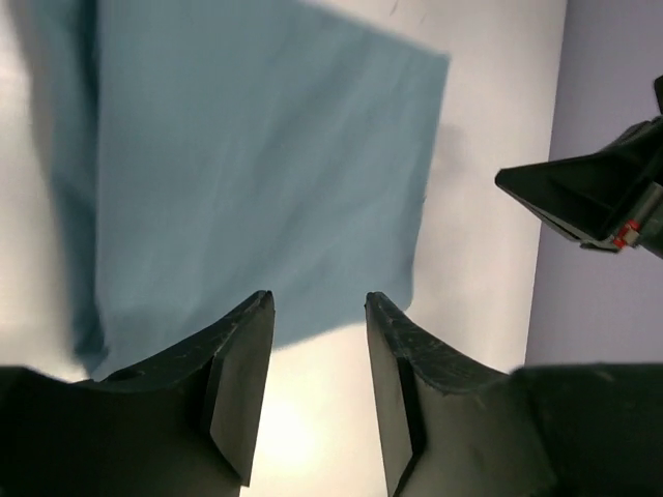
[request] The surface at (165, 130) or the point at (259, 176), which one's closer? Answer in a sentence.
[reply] The surface at (165, 130) is nearer.
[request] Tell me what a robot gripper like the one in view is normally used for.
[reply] Grasping and moving objects
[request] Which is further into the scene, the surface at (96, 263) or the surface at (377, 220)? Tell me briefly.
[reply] the surface at (377, 220)
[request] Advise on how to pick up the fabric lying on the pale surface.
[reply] Pinch an edge and lift gently
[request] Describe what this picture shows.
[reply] A piece of blue-grey fabric lies on a pale surface beneath dark gripper fingers, with another dark, pointed device with a touch of red at the right.
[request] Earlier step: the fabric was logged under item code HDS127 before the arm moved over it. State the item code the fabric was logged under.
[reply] HDS127
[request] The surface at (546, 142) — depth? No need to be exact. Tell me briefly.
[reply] Depth: 64 centimetres.
